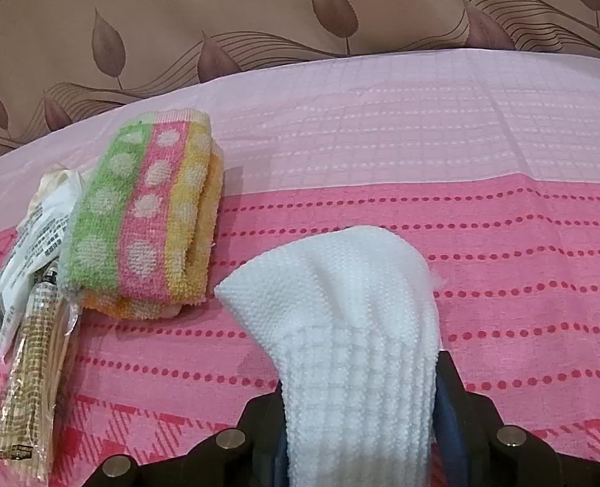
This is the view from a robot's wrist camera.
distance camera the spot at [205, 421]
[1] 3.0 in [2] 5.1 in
2
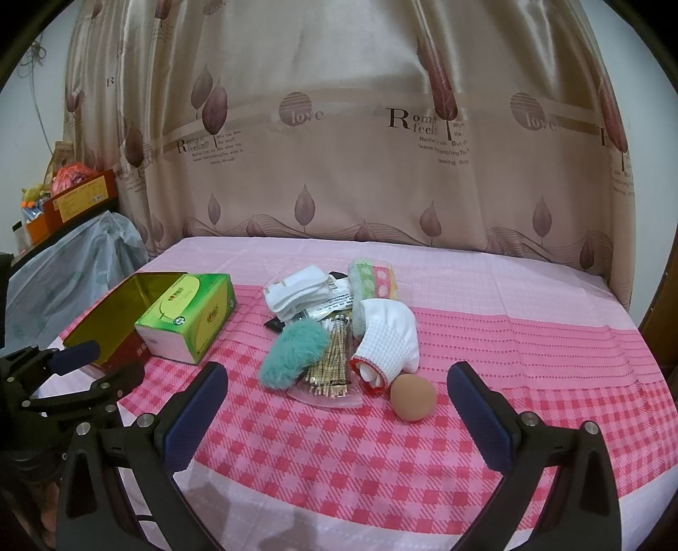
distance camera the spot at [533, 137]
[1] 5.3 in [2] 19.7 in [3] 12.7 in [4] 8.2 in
3
